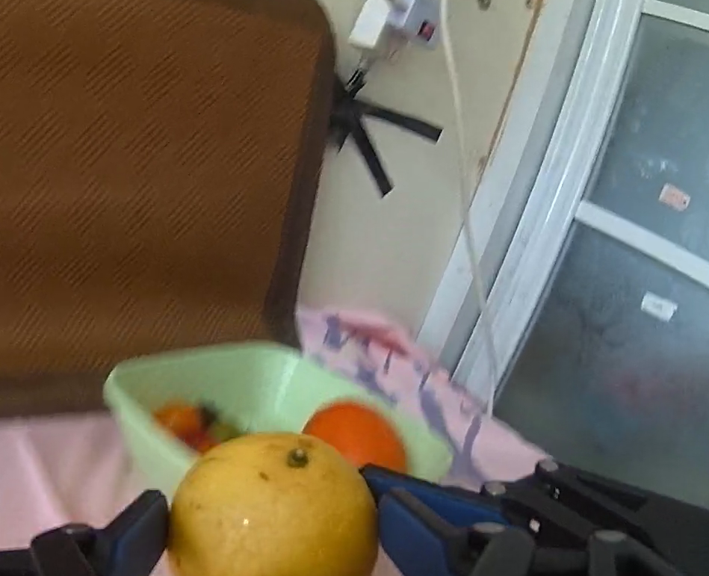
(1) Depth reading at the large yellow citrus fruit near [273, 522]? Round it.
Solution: Close to 12cm.
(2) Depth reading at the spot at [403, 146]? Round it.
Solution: Close to 59cm.
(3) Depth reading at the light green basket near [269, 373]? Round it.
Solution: Close to 41cm.
